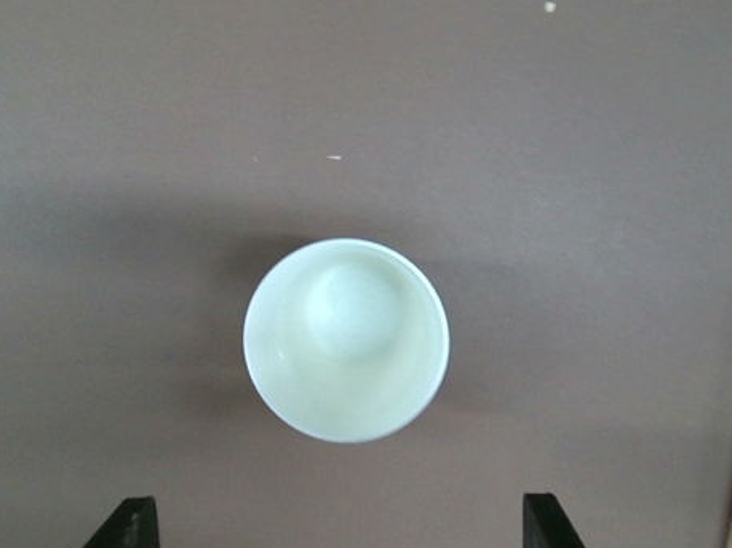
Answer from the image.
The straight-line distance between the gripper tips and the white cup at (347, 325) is 15 centimetres.
